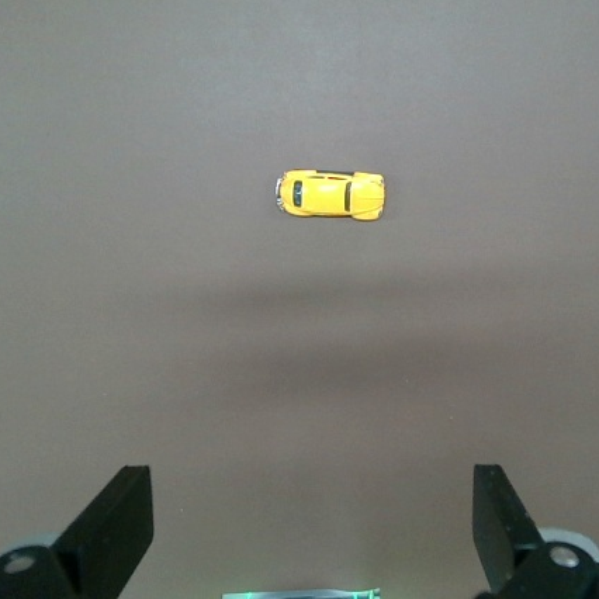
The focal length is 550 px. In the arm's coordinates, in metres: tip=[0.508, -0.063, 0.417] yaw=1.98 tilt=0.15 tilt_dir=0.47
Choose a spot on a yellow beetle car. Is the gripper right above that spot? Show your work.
Yellow beetle car: pixel (305, 191)
Spot straight below the gripper: (334, 232)
Error right in the picture ≈ -0.027 m
Error up in the picture ≈ 0.046 m
Picture right, in the arm's axes = (cos(yaw), sin(yaw)) = (cos(1.98), sin(1.98)) = (-0.398, 0.917)
Picture up, in the arm's axes = (-sin(yaw), cos(yaw)) = (-0.917, -0.398)
Move = error right · picture right + error up · picture up = -0.027 · (-0.398, 0.917) + 0.046 · (-0.917, -0.398) = (-0.031, -0.043) m
Target = tip + move = (0.508, -0.063) + (-0.031, -0.043) = (0.477, -0.106) m
Distance to move = √((-0.031)² + (-0.043)²) = 0.053 m
Lined up (within 0.02 m)? 0.053 ≥ 0.02, so no
